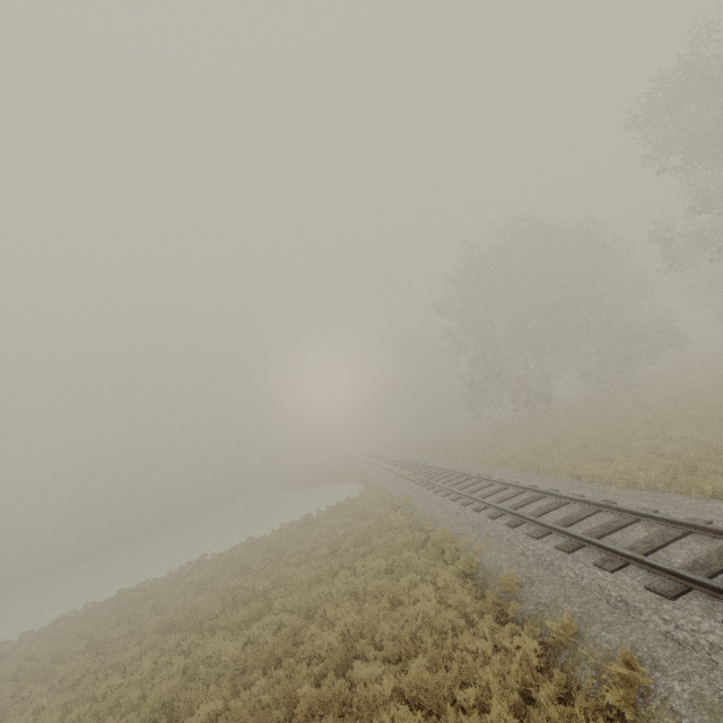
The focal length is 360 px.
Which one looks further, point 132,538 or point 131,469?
point 131,469

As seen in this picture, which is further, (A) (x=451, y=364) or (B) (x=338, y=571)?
(A) (x=451, y=364)

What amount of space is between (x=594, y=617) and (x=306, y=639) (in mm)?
6703

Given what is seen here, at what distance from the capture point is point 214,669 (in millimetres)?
9273

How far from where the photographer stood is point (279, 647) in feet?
28.7

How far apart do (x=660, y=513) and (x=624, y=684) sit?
510cm

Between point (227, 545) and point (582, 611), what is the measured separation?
29.8 m

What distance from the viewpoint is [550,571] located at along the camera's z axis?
7945 mm

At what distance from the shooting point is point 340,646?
784cm

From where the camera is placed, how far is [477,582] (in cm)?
915

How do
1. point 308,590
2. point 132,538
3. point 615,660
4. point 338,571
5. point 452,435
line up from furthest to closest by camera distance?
point 132,538 > point 452,435 > point 338,571 > point 308,590 > point 615,660

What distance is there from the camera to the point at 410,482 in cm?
2236

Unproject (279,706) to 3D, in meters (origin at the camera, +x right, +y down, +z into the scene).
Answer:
(-1.68, 7.08, 7.42)

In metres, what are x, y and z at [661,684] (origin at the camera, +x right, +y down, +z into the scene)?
(3.86, 4.15, 4.65)

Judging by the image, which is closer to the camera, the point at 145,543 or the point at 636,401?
the point at 636,401

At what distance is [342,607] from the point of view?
382 inches

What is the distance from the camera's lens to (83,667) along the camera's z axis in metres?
11.7

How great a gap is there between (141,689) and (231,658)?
2.55 meters

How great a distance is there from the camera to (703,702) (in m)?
4.24

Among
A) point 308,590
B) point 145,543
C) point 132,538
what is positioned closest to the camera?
point 308,590

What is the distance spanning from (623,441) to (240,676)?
16.5 metres
